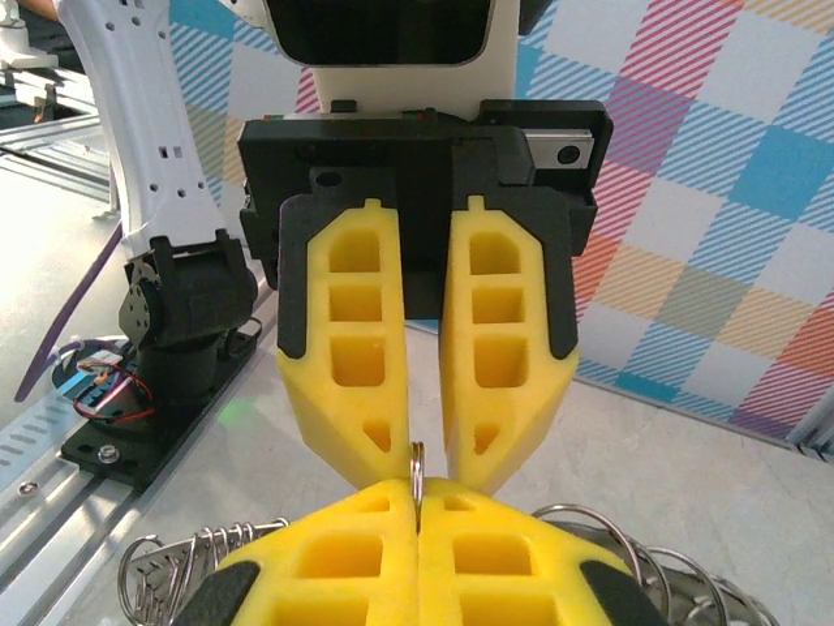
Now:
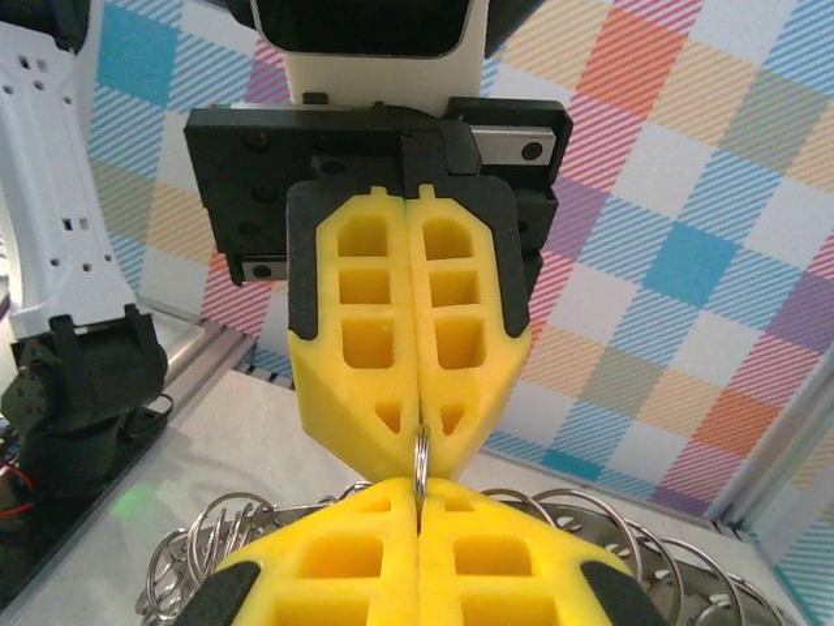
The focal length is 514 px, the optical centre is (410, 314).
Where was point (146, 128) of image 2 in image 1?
[216, 64]
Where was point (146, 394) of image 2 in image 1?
[237, 316]
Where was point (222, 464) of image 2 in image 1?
hidden
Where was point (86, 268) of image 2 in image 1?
[181, 193]
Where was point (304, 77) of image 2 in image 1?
moved
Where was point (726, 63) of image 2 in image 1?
out of view
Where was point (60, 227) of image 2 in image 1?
[157, 155]
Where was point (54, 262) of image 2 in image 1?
[153, 187]
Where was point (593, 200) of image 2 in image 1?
[675, 107]
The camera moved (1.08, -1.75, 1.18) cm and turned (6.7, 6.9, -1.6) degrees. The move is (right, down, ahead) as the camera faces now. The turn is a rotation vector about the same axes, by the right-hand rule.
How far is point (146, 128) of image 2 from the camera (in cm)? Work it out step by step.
Match in image 1: (216, 64)
Lens distortion: small
Corrected for the turn = (216, 64) rotated by (-6.7, -6.9, 1.6) degrees = (160, 118)
Parallax in x = 160 - 146 = 14 px
Pixels from centre = 160 - 410 = -250 px
Depth = (focal length * move right - pixels from centre * move ahead) / parallax = (514 * 1.08 - (-250) * 1.18) / 14 = (555.12 - (-295)) / 14 = 850.12 / 14 = 60.7 cm
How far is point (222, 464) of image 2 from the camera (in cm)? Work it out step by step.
Match in image 1: hidden, so can't triangulate
Depth by eye ~ 47.4 cm
